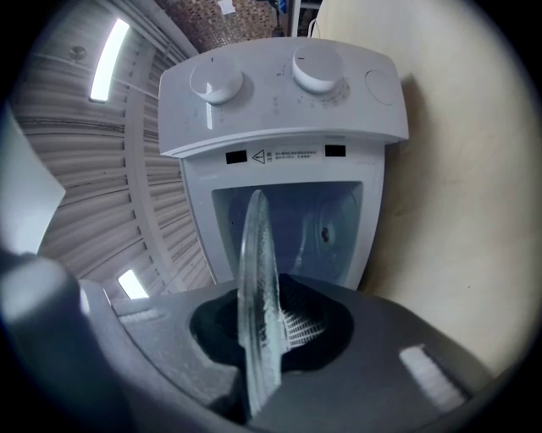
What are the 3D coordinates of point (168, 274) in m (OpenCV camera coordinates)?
(-1.601, 0.921, 1.480)

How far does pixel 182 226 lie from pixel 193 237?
40.3 centimetres

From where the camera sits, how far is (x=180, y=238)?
2.12 m

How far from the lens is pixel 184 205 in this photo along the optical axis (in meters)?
2.29

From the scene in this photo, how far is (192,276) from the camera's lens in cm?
227.9

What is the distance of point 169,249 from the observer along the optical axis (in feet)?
5.98

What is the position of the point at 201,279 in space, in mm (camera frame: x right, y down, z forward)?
(-1716, 1549, 2541)

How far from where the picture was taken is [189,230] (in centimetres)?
238.7

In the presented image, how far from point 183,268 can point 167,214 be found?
1.09 meters

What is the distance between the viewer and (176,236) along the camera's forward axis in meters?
2.02

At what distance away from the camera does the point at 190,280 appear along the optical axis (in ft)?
7.25

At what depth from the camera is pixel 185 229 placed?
2264 mm

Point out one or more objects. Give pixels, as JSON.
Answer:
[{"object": "turntable plate", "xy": [257, 304]}]
